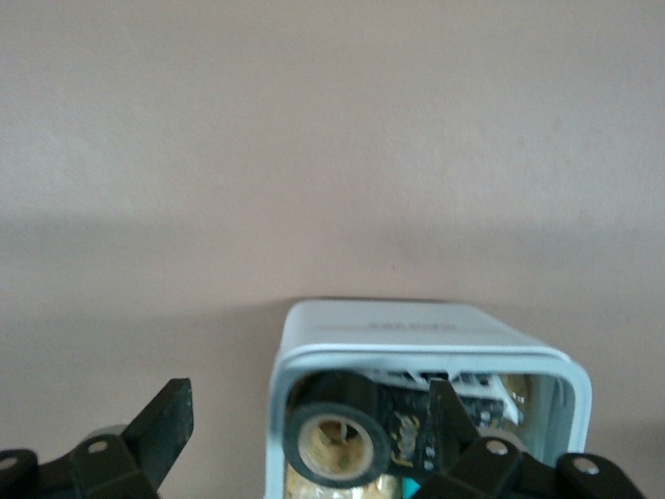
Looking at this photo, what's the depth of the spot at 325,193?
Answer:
about 28.2 cm
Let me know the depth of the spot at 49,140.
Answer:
about 26.3 cm
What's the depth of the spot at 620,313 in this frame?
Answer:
about 31.4 cm
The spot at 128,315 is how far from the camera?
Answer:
about 28.3 cm
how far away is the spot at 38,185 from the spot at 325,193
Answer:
about 19.2 cm
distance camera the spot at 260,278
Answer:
about 28.6 cm
